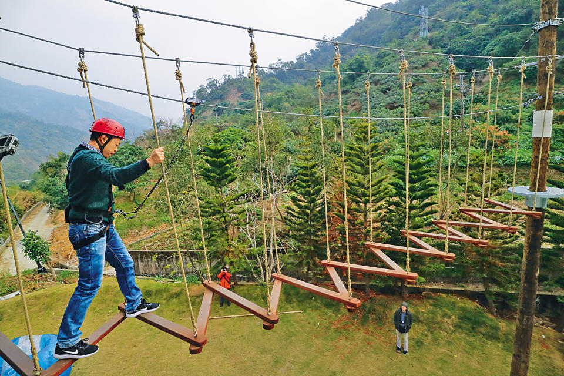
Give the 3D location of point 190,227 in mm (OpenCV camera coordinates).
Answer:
(-3056, 1307, 9484)

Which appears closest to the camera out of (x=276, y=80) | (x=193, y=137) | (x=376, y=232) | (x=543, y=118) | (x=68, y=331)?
(x=68, y=331)

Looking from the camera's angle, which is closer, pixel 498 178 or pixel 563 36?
pixel 498 178

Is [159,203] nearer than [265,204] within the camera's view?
Yes

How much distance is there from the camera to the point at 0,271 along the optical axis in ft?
33.6

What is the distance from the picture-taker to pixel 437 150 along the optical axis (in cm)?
1247

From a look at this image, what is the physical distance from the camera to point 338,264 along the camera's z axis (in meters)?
2.94

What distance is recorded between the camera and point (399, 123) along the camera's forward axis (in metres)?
20.4

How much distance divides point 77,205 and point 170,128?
985 inches

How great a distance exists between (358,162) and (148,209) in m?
12.1

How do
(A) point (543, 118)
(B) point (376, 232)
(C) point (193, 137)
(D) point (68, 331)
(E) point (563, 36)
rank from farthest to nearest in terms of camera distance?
(E) point (563, 36)
(C) point (193, 137)
(B) point (376, 232)
(A) point (543, 118)
(D) point (68, 331)

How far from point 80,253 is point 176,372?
16.6 ft

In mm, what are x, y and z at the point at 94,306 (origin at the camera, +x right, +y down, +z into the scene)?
(-5106, 3231, 7738)

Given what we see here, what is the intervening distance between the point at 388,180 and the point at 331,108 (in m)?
15.2

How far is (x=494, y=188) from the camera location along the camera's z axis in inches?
331

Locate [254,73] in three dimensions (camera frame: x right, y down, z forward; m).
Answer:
(-0.23, -0.97, 2.40)

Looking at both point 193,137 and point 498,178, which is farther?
point 193,137

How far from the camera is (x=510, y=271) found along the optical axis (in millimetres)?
7539

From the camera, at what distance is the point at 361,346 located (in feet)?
21.4

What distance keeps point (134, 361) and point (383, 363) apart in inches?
205

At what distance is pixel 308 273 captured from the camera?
9.26 meters

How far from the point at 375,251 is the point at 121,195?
1981 cm

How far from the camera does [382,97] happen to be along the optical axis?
25938 millimetres
